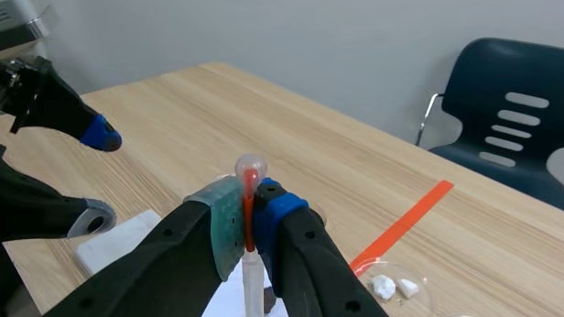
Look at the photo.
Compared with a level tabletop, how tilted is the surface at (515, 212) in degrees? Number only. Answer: 0
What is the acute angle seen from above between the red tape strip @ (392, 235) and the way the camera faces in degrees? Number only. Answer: 43
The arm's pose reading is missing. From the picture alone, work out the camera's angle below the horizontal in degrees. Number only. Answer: 33
